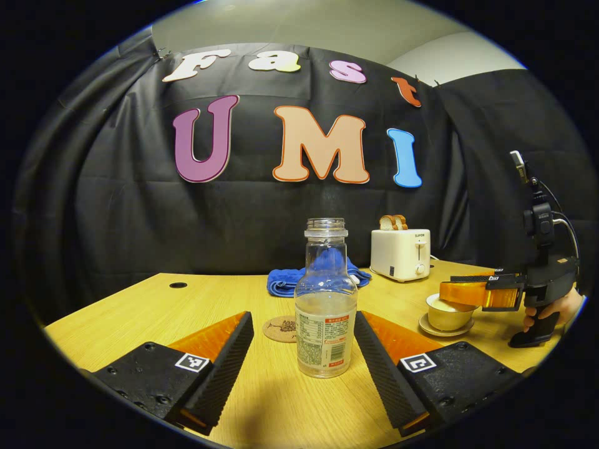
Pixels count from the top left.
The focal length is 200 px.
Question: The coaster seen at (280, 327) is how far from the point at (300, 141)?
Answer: 57.6 cm

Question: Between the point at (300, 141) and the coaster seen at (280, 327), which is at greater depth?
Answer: The point at (300, 141)

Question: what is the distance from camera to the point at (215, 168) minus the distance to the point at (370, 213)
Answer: -10.9 cm

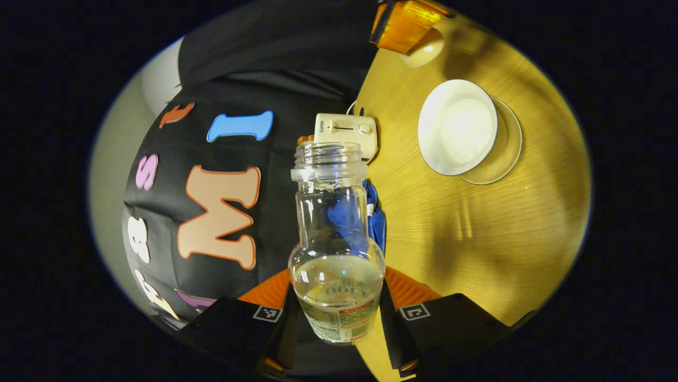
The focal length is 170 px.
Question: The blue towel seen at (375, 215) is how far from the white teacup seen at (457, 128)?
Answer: 24.8 cm

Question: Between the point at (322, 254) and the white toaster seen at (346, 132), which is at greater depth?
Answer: The white toaster seen at (346, 132)

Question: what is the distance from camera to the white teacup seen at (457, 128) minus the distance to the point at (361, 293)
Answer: 4.6 cm

